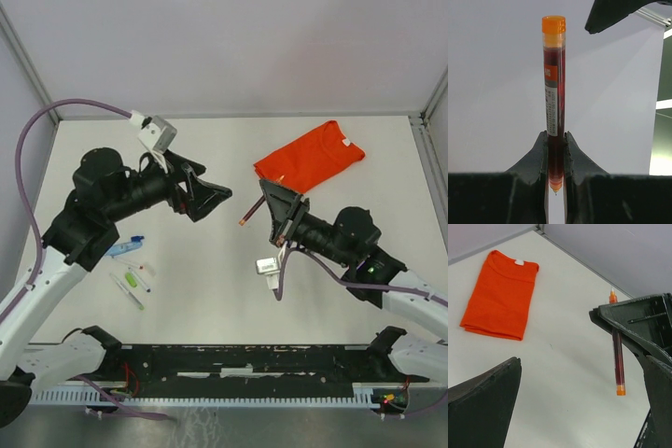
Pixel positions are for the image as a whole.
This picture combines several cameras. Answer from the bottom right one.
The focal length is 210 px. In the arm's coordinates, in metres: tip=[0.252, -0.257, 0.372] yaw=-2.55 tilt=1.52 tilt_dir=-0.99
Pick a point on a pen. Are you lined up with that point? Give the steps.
Pen: pixel (617, 360)
Where the gripper would land if lowered straight down: (536, 442)
Gap right in the picture ≈ 0.054 m
Gap up in the picture ≈ 0.035 m
Picture right, in the arm's axes = (cos(yaw), sin(yaw)) = (cos(-2.55), sin(-2.55)) = (-0.830, -0.558)
Picture up, in the arm's axes = (-sin(yaw), cos(yaw)) = (0.558, -0.830)
Move = gap right × picture right + gap up × picture up = 0.054 × (-0.830, -0.558) + 0.035 × (0.558, -0.830) = (-0.025, -0.059) m
Goal = tip + move = (0.252, -0.257) + (-0.025, -0.059) = (0.227, -0.316) m
Distance to move = √((-0.025)² + (-0.059)²) = 0.064 m
Lined up (within 0.02 m)? 0.064 ≥ 0.02, so no
